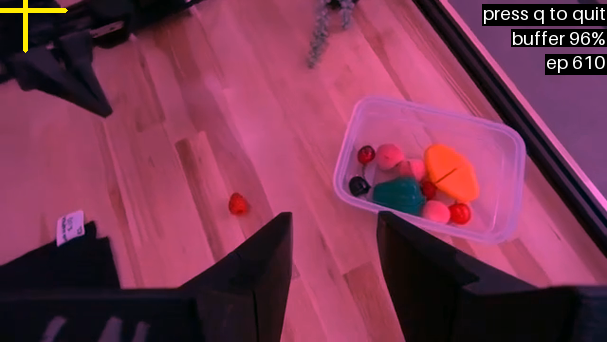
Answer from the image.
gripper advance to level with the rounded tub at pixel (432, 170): 23.8cm
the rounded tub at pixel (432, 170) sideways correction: right 13.0cm
